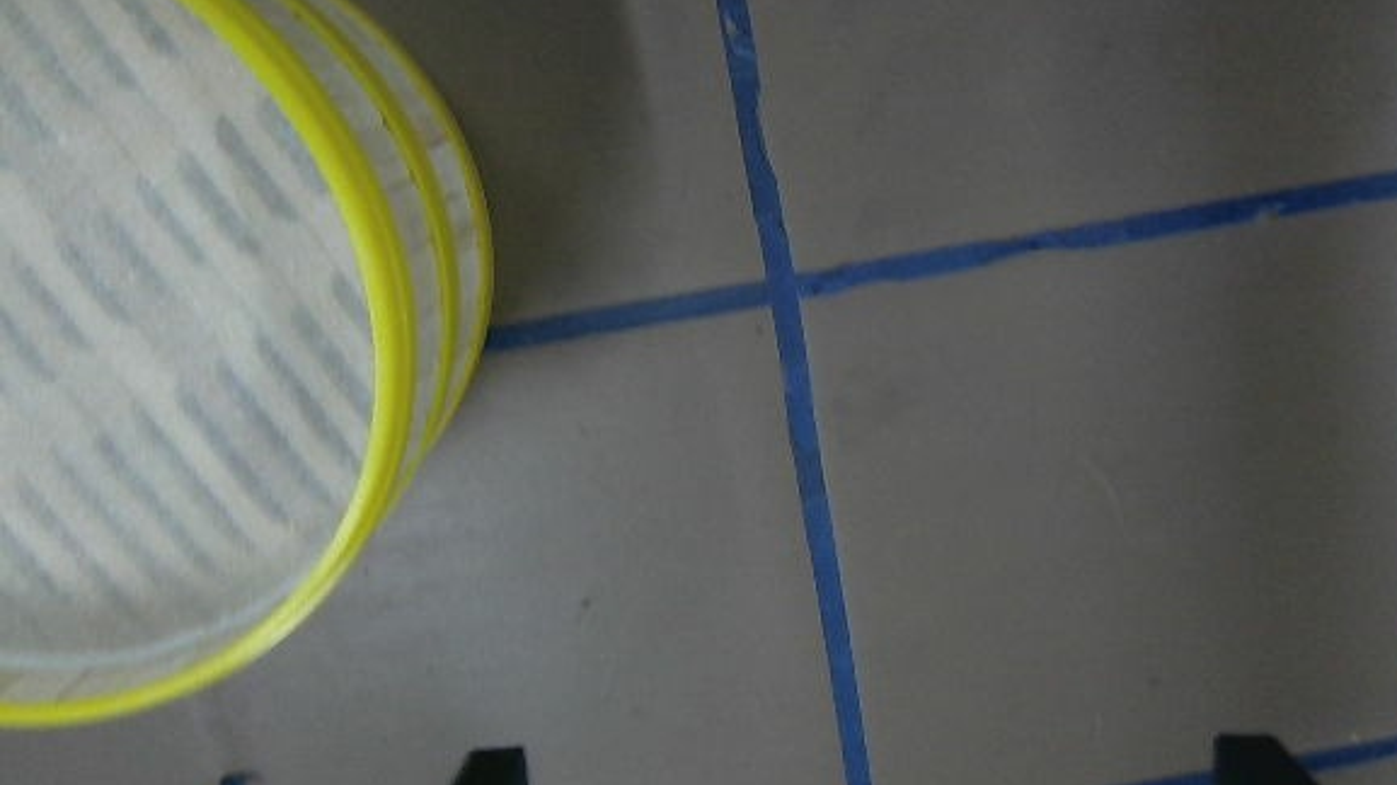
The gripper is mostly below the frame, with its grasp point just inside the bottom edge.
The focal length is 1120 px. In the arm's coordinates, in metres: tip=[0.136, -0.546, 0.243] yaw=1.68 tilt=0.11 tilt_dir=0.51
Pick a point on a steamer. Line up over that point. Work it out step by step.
Steamer: pixel (182, 388)
Spot straight below the gripper: (784, 387)
Offset right in the image ≈ -0.174 m
Offset up in the image ≈ 0.023 m
Image right, in the arm's axes = (cos(yaw), sin(yaw)) = (cos(1.68), sin(1.68)) = (-0.109, 0.994)
Image up, in the arm's axes = (-sin(yaw), cos(yaw)) = (-0.994, -0.109)
Move = offset right × image right + offset up × image up = -0.174 × (-0.109, 0.994) + 0.023 × (-0.994, -0.109) = (-0.004, -0.175) m
Goal = tip + move = (0.136, -0.546) + (-0.004, -0.175) = (0.132, -0.721) m
Length of the move = √((-0.004)² + (-0.175)²) = 0.175 m
Lined up before moving (within 0.02 m)? 0.175 ≥ 0.02, so no
